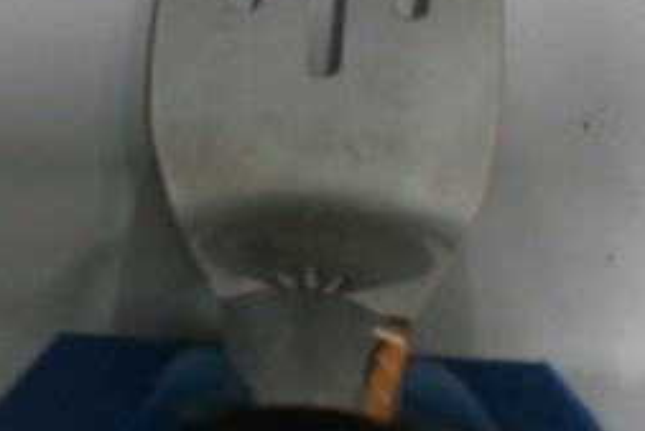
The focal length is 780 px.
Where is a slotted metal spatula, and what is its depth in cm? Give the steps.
Location: (330, 49)
Opposite edges: (156, 144), (493, 144)
Span in the image = 493 − 156 = 337 px
Real span ≈ 3.7 cm
Distance = focal length × real span ÷ span in the image = 780 × 3.7 ÷ 337 = 8.6 cm
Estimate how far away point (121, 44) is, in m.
0.10
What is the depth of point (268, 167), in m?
0.09
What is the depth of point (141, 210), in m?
0.09
